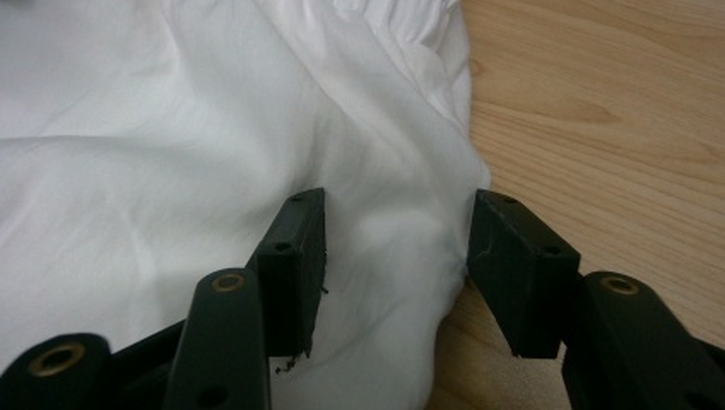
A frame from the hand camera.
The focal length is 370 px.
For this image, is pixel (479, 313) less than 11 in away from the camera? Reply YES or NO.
YES
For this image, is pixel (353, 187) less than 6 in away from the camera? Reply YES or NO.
YES
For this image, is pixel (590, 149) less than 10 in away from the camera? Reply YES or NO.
YES
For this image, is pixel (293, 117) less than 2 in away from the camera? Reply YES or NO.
NO
